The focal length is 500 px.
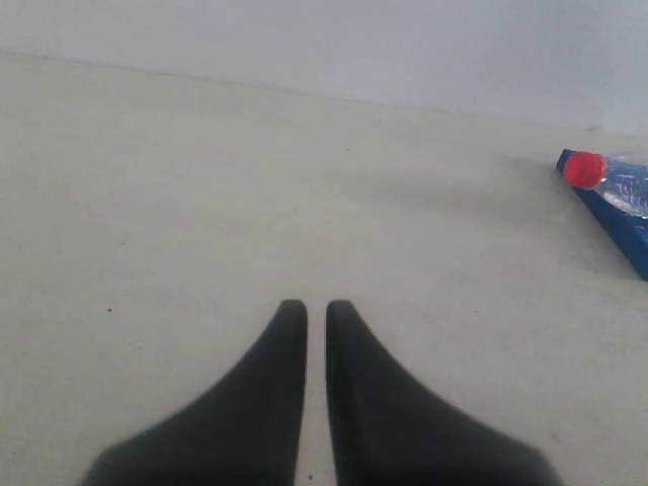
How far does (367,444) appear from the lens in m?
0.058

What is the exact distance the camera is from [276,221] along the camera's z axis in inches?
16.72

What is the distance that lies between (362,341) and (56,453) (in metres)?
0.228

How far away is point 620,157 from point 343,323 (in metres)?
0.631

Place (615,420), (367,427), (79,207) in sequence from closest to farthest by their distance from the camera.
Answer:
1. (367,427)
2. (615,420)
3. (79,207)

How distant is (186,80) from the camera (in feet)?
2.084

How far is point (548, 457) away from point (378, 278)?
0.517 feet

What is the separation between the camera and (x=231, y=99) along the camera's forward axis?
60.6 centimetres

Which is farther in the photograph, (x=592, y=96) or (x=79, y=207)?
(x=592, y=96)

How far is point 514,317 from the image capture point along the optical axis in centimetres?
36.9

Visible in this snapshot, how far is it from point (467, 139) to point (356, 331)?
0.544 m

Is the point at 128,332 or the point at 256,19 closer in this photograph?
the point at 128,332

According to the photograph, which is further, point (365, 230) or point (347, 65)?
point (347, 65)

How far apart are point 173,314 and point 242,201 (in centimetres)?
13.9

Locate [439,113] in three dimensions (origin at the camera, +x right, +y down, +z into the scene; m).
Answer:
(0.154, -0.139, 0.652)

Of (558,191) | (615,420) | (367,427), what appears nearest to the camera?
(367,427)

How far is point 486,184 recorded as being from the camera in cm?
52.0

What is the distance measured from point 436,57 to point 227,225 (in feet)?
1.156

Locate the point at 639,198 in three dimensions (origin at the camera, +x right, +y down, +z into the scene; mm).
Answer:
(292, -20, 463)

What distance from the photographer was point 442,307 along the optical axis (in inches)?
14.45

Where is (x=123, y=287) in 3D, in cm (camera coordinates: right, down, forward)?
(-13.6, 4.6, 34.3)

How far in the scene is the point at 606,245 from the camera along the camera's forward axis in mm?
461

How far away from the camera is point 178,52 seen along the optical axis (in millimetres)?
631
